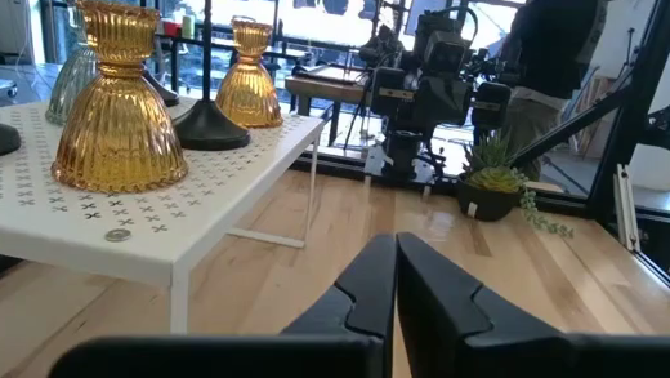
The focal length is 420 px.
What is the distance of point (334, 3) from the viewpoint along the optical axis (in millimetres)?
3693

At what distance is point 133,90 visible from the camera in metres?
0.23

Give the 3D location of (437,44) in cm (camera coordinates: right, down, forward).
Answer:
(13.9, -19.6, 55.4)

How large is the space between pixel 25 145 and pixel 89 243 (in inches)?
5.85

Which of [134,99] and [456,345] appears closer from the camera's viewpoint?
[456,345]

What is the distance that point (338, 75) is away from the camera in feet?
7.61

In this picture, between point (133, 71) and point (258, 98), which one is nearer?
point (133, 71)

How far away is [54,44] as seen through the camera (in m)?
4.22

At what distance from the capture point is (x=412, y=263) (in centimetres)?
8.5

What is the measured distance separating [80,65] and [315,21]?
372.6 cm

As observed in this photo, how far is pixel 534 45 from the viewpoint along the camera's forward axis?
2385 mm

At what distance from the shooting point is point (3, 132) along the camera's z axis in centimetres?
26.2

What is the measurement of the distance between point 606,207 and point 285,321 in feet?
2.08

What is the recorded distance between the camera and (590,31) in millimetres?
2317

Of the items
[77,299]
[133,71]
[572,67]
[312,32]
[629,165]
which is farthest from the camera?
[312,32]

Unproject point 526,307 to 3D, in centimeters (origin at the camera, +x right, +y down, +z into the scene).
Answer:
(21.3, 13.2, 45.4)

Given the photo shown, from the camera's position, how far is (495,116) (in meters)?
0.59

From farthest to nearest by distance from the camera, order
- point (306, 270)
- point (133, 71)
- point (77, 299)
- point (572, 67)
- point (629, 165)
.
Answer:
point (572, 67)
point (629, 165)
point (306, 270)
point (77, 299)
point (133, 71)

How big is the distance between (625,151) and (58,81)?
2.630ft

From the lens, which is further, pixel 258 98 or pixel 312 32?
pixel 312 32

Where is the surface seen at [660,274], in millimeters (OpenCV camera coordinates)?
(467, 122, 569)

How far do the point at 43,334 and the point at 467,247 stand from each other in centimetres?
47.7

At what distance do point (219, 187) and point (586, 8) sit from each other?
9.049 ft
